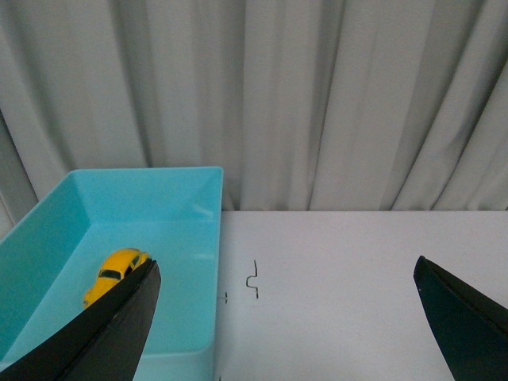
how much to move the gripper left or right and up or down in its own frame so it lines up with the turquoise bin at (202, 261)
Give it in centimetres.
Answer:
left 8.3 centimetres, then down 24.6 centimetres
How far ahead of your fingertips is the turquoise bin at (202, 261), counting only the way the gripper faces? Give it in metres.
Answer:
0.275 metres
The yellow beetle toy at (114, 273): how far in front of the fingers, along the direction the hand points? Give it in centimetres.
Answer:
20.9 centimetres
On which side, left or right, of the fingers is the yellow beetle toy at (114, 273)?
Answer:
left
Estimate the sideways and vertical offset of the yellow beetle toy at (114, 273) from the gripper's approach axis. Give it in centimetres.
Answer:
left 17.9 centimetres, then down 20.6 centimetres
